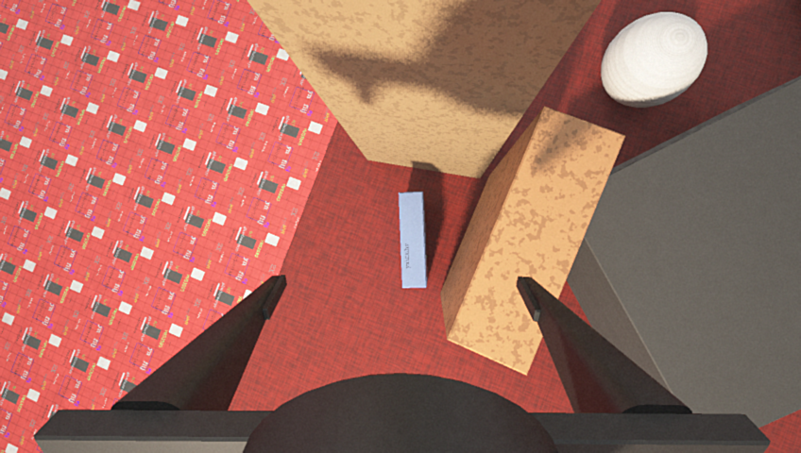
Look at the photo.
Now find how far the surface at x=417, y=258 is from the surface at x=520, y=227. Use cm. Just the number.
11.6

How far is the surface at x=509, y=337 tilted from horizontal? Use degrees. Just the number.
0

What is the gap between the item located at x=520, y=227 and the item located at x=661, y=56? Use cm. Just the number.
9.4

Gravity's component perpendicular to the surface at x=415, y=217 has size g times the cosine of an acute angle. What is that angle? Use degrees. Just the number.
0

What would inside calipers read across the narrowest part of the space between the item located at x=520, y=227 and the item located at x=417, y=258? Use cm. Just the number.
1.4

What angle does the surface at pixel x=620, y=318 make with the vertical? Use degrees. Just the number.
0

